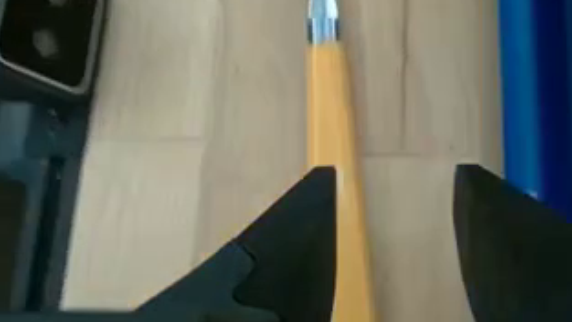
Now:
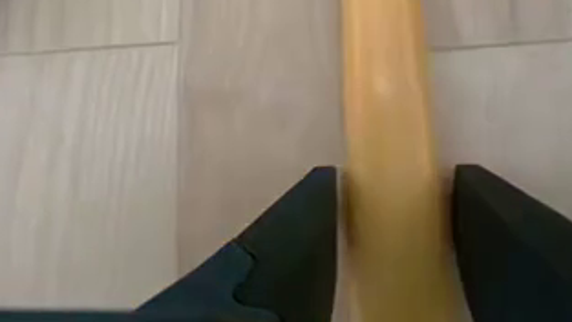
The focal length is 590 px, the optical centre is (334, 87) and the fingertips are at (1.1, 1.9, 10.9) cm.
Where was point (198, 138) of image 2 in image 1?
[210, 201]
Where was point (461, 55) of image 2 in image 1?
[375, 160]
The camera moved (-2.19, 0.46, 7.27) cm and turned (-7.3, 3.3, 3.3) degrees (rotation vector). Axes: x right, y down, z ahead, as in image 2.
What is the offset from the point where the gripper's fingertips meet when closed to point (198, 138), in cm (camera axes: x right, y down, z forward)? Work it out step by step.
Match in image 1: (210, 201)
Lens distortion: small
Corrected for the turn = (210, 201) rotated by (7.3, -3.3, -3.3) degrees = (181, 133)
Shift in x = 181 - 198 = -17 px
Pixels from centre = 181 - 334 = -153 px
Depth = (focal length × move right - pixels from centre × move ahead) / shift = (590 × (-2.19) - (-153) × 7.27) / (-17) = (-1292.1 - (-1112.31)) / (-17) = -179.79 / (-17) = 10.6 cm
Right of the camera = (x - centre x) × depth / focal length = (198 - 334) × 10.6 / 590 = -2.4 cm
Down from the camera = (y - centre y) × depth / focal length = (138 - 87) × 10.6 / 590 = 0.9 cm
From the fingertips = (right, down, depth) - fingertips = (-2.4, 0.9, 10.6) - (1.1, 1.9, 10.9) = (-3.5, -1.0, -0.3) cm
Is that point where the fingertips would close? maybe
